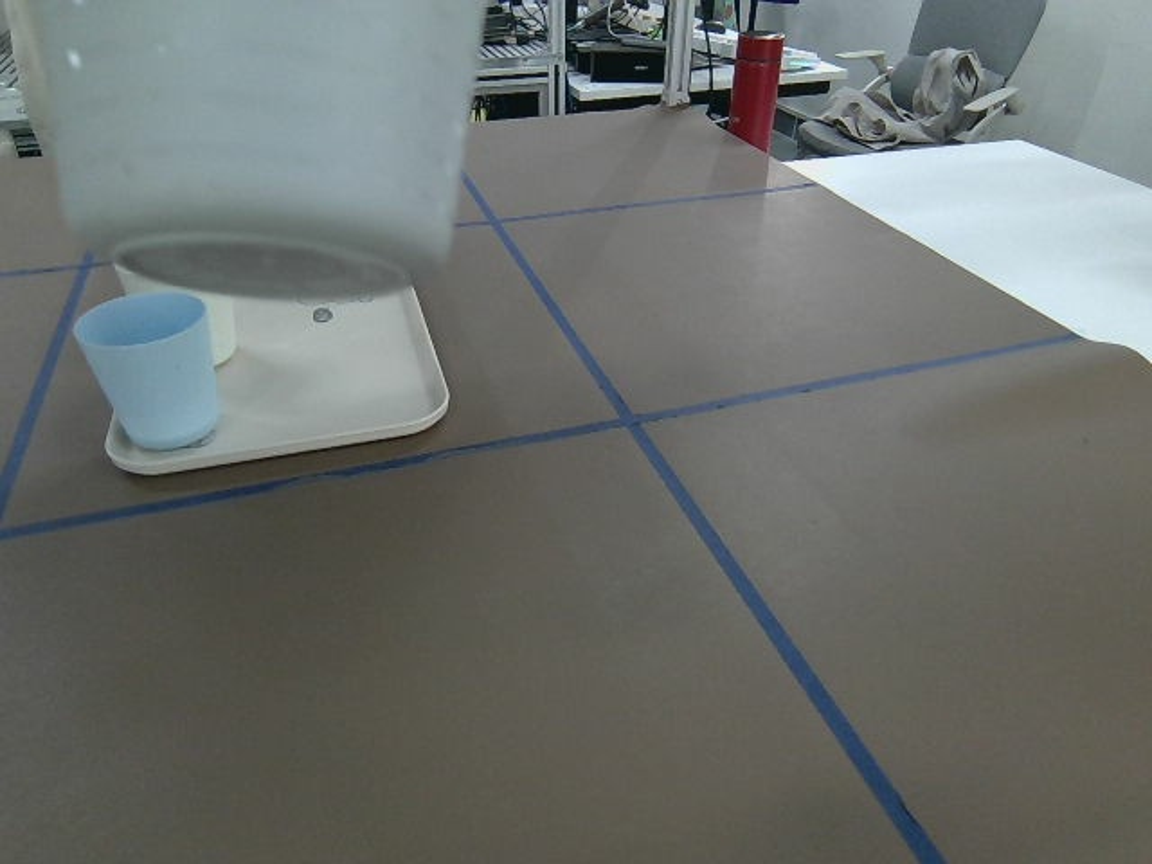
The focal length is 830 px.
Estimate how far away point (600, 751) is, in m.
0.367
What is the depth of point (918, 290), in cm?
75.8
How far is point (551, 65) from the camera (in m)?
1.861
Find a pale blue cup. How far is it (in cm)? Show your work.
Position in the image: (153, 378)
Opposite edges: (137, 296), (157, 448)
Apparent size = √((157 − 137)² + (448 − 296)²) = 153 px
Actual size ≈ 10.0 cm
Depth = focal length × actual size / apparent size = 830 × 10.0 / 153 = 54.2 cm
